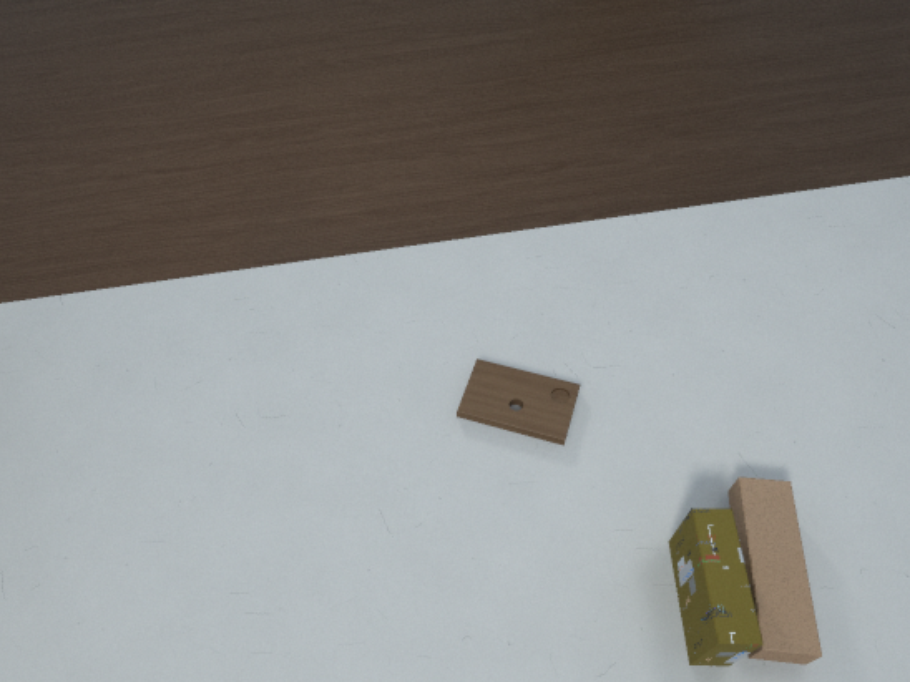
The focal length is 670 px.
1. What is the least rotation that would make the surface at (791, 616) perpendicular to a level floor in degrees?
90
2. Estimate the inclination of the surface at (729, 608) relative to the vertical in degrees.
90
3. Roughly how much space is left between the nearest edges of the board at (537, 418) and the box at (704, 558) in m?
0.105
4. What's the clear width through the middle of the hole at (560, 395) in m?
0.016
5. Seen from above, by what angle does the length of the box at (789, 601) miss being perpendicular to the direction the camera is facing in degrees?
84
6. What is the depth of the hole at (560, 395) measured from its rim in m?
0.003
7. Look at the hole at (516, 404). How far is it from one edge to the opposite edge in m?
0.011
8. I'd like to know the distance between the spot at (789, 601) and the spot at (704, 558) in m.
0.072
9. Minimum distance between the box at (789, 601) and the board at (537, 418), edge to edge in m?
0.125
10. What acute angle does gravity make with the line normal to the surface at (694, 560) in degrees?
88
